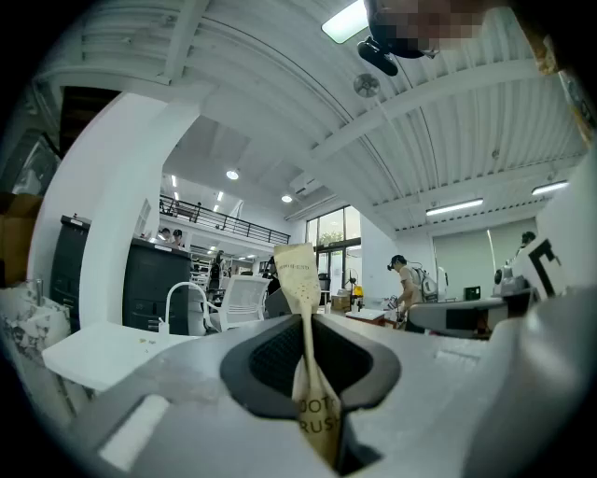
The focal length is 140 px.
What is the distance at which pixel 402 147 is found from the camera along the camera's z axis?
1.248 m

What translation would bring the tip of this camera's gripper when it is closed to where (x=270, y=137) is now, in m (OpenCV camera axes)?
(-0.341, -1.180, 1.173)

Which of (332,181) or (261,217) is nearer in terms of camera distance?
(332,181)

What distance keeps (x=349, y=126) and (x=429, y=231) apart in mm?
3767

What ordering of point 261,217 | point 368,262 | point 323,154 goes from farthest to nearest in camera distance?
point 261,217, point 368,262, point 323,154

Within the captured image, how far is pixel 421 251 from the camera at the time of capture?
10.726 feet

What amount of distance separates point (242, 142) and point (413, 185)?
5216 mm

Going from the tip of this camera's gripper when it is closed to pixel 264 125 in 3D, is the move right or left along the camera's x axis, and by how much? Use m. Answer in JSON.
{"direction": "left", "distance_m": 0.391}

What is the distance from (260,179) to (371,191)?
491.4cm

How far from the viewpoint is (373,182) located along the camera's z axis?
2.125 m

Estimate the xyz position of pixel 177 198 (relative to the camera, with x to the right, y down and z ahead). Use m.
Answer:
(-5.242, -1.887, 4.695)

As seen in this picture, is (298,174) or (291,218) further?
(291,218)

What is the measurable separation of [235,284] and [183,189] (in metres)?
6.218

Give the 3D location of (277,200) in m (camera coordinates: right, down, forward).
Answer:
(-1.212, -2.182, 6.988)

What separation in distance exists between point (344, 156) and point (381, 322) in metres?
2.403

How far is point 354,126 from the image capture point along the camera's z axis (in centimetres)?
116.9

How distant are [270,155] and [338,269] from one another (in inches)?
199.13

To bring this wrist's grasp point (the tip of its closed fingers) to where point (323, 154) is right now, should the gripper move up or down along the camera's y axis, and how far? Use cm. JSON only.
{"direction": "up", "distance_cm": 113.7}

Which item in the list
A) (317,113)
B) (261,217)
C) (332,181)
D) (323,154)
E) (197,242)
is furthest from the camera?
(261,217)

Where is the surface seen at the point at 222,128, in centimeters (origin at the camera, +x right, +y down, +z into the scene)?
(-259.1, -377.6, 351.4)

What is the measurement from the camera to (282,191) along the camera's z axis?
648.9cm

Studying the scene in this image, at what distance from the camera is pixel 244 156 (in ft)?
15.050

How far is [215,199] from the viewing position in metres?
5.609

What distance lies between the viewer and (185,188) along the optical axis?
15.411ft

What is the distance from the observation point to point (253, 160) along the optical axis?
4.786 meters

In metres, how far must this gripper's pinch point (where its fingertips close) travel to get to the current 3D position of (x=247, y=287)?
1.259

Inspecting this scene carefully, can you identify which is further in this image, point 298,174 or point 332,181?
point 298,174
